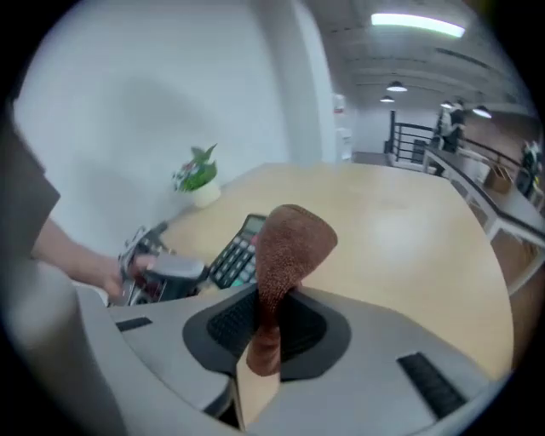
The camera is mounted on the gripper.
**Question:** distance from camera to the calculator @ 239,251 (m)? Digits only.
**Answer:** 0.216

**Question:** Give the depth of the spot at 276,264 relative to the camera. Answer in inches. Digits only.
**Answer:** 3.7

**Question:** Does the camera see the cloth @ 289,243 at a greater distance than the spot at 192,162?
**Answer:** no

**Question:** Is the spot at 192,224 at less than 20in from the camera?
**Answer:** yes

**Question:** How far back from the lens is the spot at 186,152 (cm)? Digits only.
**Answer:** 48.7

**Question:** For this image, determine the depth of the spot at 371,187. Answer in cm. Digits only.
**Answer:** 32.7

